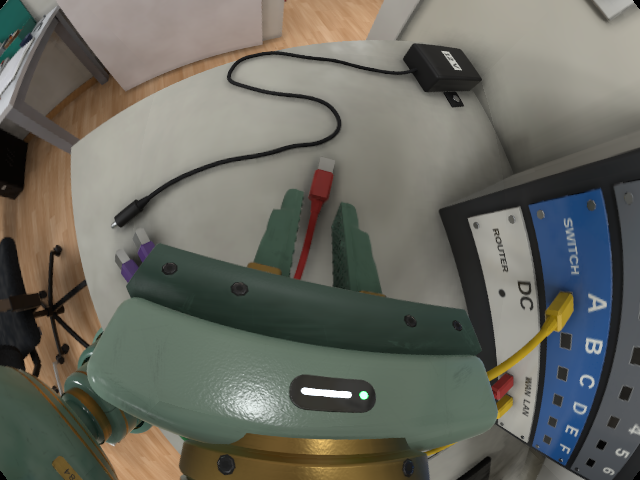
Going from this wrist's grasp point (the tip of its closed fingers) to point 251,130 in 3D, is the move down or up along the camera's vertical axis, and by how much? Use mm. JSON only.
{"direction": "up", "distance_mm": 72}

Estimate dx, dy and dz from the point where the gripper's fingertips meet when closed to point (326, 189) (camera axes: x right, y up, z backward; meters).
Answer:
(0.006, 0.018, -0.021)

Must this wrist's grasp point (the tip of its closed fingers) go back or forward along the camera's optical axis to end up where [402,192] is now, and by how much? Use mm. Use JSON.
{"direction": "forward", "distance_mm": 46}

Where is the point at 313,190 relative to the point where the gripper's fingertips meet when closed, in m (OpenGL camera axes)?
(-0.004, 0.016, -0.020)

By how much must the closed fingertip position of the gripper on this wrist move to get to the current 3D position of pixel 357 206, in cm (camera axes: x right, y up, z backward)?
(3.1, 0.7, -3.8)

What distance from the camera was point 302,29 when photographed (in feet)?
3.699

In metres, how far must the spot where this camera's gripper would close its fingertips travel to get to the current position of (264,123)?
0.097

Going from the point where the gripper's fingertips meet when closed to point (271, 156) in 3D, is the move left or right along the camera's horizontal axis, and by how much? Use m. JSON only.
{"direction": "left", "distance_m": 0.038}

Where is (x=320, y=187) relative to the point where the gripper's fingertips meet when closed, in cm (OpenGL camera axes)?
(0.1, 1.9, -2.1)

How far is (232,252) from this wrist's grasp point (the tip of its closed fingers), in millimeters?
74

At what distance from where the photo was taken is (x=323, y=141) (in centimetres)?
18.5

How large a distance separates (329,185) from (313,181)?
0.040 feet

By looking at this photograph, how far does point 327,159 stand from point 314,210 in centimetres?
4.3

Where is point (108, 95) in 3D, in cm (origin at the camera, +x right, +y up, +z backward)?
(-137.3, 93.8, -89.3)

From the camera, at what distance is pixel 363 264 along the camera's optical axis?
0.102 metres

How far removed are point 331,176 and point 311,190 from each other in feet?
0.063

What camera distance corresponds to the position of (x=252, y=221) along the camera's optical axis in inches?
6.91

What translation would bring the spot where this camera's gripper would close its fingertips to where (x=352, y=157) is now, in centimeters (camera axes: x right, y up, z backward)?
(2.9, 5.0, -4.1)

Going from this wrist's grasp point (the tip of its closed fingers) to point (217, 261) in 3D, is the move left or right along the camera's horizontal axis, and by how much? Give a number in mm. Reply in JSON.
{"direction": "left", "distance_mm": 28}

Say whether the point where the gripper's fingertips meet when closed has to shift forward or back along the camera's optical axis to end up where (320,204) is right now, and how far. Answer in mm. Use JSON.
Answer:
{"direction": "forward", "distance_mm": 23}
